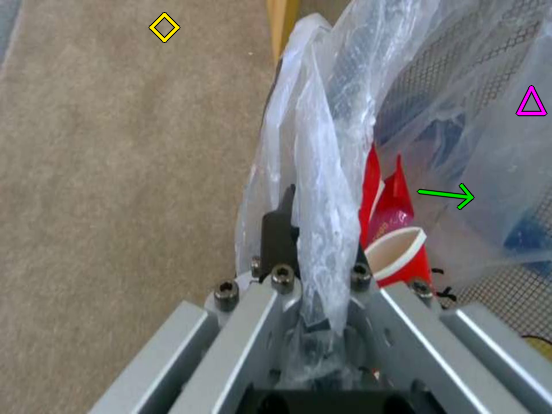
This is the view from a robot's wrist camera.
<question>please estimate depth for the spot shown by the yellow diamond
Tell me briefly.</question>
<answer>Approximately 61.7 cm.</answer>
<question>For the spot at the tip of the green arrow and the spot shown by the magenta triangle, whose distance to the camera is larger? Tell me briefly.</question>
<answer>The spot at the tip of the green arrow, I'd say.</answer>
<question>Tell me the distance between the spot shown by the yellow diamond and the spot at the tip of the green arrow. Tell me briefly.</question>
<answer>About 64.2 cm.</answer>
